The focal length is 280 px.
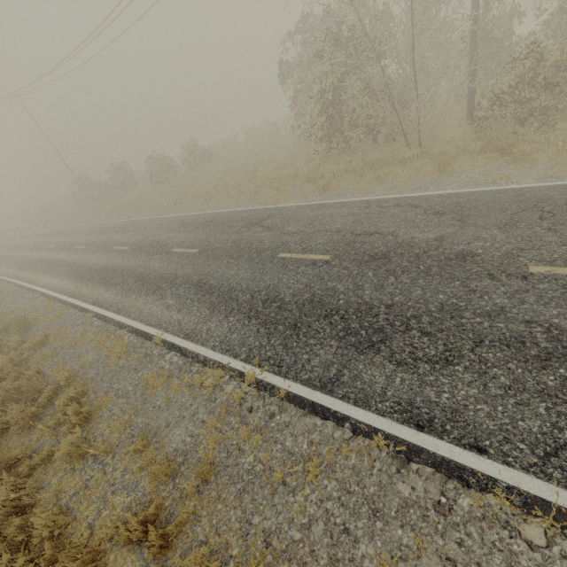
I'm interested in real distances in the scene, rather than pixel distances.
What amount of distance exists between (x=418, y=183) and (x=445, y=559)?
976 cm

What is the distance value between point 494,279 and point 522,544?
387 cm

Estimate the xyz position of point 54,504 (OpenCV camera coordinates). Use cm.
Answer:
(-417, 403, 517)

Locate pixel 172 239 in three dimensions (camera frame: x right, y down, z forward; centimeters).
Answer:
(-522, -206, 1332)

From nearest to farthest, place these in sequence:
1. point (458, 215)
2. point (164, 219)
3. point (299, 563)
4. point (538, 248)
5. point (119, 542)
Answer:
1. point (299, 563)
2. point (119, 542)
3. point (538, 248)
4. point (458, 215)
5. point (164, 219)

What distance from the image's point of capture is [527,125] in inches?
399

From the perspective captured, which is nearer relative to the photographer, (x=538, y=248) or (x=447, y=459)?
(x=447, y=459)

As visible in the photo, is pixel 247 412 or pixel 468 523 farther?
pixel 247 412

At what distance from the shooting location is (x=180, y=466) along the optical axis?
4824 millimetres

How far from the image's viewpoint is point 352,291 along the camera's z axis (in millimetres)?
6316

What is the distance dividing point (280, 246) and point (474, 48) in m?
11.1

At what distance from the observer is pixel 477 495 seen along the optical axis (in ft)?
10.7

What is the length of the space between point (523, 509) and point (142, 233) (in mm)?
17514

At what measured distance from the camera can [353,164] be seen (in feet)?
40.0

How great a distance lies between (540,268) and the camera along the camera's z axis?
199 inches

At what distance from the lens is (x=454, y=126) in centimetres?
1223

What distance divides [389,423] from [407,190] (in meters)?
8.01

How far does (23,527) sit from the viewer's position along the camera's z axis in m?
4.96

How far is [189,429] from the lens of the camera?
533cm

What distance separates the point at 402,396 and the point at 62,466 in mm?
6702

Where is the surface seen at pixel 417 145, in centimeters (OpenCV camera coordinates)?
(590, -605, 1245)

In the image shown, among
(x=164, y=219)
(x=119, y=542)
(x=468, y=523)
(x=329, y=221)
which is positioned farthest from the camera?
(x=164, y=219)

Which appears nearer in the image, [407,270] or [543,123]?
[407,270]
